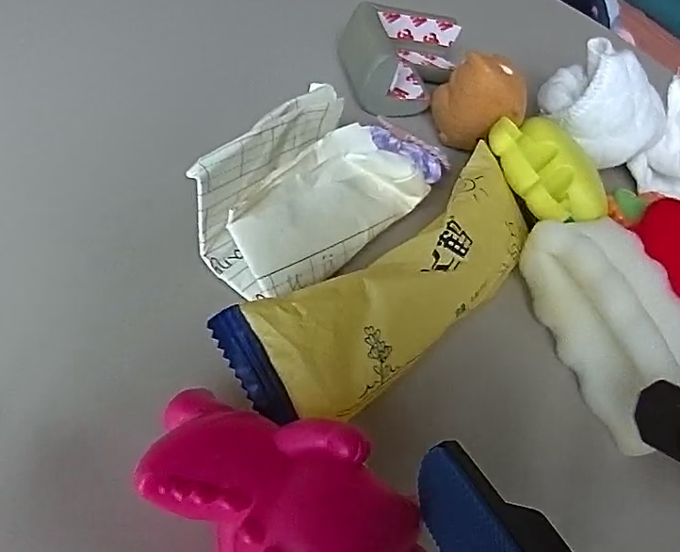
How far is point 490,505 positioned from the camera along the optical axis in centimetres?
9.2

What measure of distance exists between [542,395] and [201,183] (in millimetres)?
126

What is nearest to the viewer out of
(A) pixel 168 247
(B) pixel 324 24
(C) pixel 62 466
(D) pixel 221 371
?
(C) pixel 62 466

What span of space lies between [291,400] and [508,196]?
0.12 meters

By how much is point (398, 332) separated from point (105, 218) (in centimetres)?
10.1

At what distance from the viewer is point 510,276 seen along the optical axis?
0.692 ft

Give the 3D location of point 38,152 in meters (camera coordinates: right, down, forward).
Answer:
(-0.108, -0.047, 0.190)

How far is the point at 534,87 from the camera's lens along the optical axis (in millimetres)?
322

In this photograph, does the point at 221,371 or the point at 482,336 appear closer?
the point at 221,371

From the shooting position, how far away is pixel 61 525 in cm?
11.7

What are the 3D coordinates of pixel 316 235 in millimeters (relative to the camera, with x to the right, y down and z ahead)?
(-7, -12, 174)

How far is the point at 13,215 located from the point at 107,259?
38mm

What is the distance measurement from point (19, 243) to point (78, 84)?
9.3 cm

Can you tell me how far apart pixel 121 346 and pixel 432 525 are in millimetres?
96

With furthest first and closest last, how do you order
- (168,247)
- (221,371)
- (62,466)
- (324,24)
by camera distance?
(324,24), (168,247), (221,371), (62,466)

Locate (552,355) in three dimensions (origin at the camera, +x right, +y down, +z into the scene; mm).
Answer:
(75, 26, 193)

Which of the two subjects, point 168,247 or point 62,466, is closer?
point 62,466

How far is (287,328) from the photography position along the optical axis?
13.4cm

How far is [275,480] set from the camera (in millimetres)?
105

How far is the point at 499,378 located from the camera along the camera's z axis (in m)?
0.18

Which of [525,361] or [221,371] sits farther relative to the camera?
[525,361]

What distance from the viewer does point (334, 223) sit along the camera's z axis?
179 mm

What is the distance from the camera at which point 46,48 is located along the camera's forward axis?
0.23 meters
